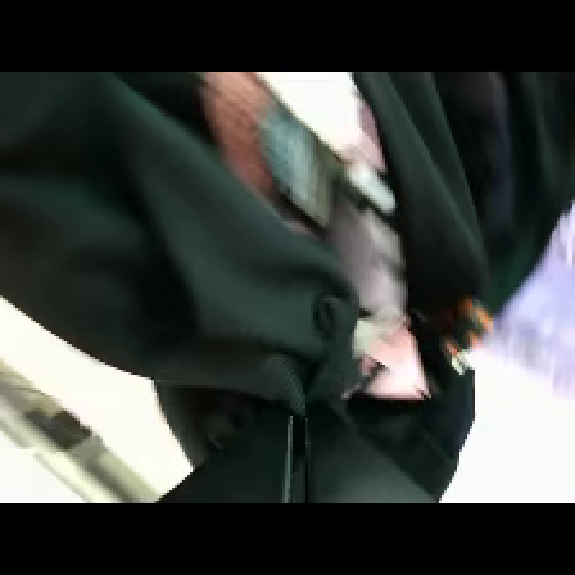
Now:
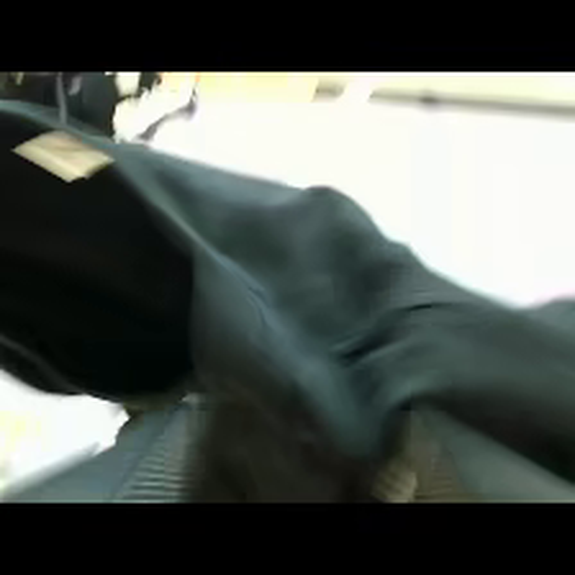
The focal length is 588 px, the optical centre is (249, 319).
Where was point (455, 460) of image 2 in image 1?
on the gripper
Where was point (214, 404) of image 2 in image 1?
moved
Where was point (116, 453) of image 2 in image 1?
on the gripper
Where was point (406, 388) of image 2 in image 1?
moved
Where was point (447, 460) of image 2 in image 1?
on the gripper
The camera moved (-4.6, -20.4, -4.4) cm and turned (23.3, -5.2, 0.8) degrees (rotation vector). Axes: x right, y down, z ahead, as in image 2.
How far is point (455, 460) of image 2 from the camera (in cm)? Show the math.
In image 1: it moves with the camera, so can't triangulate
Depth ≈ 12.1 cm
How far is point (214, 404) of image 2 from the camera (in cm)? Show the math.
In image 1: it moved, so can't triangulate
Depth ≈ 14.3 cm
